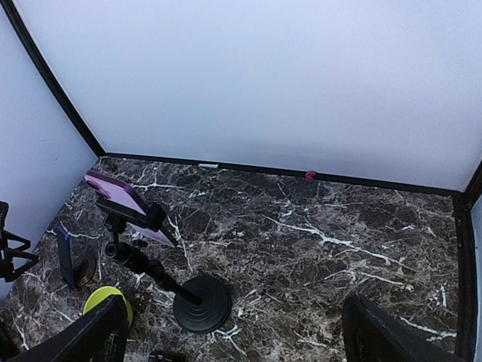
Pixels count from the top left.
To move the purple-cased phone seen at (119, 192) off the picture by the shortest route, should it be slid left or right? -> Left.
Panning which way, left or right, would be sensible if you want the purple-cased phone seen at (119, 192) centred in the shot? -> Left.
